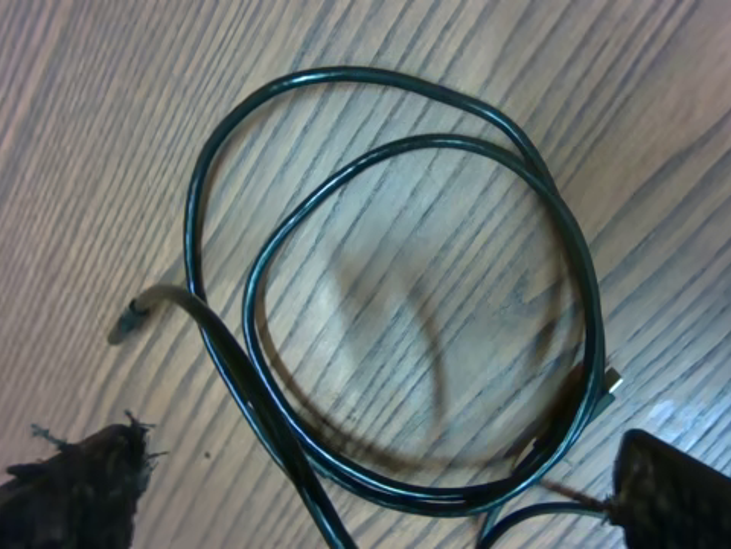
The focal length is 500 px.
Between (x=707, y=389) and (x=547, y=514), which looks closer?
(x=707, y=389)

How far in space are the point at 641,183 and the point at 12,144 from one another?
249 mm

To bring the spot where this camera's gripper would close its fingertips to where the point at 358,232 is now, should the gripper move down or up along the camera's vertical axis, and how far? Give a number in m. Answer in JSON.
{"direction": "up", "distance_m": 0.050}

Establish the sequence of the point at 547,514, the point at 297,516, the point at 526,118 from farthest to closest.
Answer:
the point at 297,516 → the point at 547,514 → the point at 526,118

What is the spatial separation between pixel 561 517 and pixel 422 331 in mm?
91

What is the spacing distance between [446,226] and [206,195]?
95 millimetres

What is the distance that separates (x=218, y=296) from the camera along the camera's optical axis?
8.05 inches

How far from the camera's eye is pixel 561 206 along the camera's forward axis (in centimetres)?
16.3

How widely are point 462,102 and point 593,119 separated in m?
0.044

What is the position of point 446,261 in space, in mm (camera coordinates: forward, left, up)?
(181, -30, 5)

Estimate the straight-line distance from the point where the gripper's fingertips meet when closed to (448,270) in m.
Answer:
0.097

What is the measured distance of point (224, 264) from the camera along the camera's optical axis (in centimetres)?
20.1

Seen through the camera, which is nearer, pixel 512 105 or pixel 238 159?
pixel 512 105

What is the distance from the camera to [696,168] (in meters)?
0.156

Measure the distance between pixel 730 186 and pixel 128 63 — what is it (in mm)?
222

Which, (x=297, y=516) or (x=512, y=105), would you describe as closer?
(x=512, y=105)

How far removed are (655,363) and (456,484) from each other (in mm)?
88

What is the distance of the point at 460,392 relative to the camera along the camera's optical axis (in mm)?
188

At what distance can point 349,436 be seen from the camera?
0.665ft

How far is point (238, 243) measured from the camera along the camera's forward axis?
19.8 centimetres

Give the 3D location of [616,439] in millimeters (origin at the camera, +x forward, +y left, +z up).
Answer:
(178, -93, -61)

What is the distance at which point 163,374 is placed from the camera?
21.7cm

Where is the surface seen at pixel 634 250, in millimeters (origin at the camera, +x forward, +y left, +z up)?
(165, -92, 8)

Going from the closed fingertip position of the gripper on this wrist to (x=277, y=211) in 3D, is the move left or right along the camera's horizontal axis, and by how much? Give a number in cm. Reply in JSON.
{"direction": "left", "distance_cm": 3.7}

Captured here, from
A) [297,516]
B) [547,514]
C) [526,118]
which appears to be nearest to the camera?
[526,118]

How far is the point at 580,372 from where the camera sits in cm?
17.7

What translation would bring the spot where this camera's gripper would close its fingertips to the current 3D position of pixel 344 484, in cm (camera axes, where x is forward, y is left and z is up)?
(10.2, 1.2, -4.9)
